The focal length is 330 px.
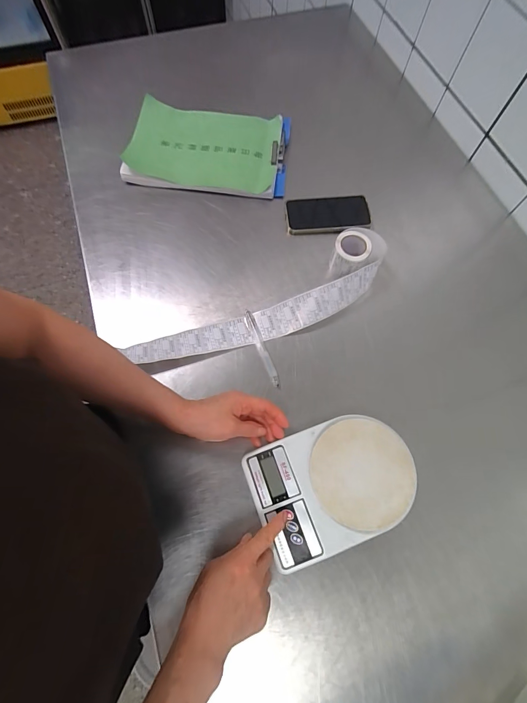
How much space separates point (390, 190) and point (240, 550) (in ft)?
2.824

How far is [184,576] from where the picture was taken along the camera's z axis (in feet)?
1.374

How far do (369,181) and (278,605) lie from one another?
915 mm

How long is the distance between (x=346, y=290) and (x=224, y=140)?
425 mm

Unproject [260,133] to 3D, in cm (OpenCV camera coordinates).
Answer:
(-0.6, -45.1, 68.5)

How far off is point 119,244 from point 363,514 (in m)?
0.580

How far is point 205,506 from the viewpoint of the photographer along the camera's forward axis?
0.448 m

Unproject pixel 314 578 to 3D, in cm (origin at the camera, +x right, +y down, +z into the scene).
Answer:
(6.4, 28.6, 41.7)

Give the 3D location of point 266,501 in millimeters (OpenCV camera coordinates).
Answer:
(4, 196, 435)

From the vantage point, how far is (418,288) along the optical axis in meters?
0.906

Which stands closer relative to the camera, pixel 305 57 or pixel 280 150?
pixel 280 150

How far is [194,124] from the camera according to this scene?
70.8 cm

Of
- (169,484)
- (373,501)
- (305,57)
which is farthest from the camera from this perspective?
(305,57)

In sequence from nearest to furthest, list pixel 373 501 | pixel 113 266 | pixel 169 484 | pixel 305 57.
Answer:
pixel 373 501, pixel 169 484, pixel 113 266, pixel 305 57

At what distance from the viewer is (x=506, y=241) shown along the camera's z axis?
0.681 metres

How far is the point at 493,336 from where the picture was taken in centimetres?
78.0

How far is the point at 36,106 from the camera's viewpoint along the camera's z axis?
6.405 ft

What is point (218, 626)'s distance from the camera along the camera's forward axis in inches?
12.65

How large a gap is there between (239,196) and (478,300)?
0.610 meters

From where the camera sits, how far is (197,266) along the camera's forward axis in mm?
577

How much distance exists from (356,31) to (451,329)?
0.855 meters

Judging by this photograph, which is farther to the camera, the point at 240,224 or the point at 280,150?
the point at 280,150

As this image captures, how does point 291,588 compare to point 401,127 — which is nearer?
point 291,588
